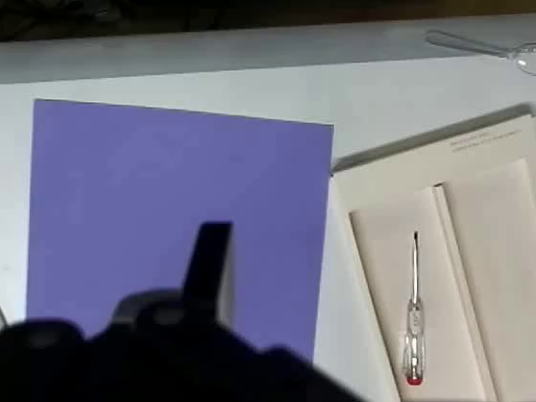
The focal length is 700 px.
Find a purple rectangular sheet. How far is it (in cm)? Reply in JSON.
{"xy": [143, 171], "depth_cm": 61.6}
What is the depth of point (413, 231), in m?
0.641
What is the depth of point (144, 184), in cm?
61.8
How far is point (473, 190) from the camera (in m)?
0.640
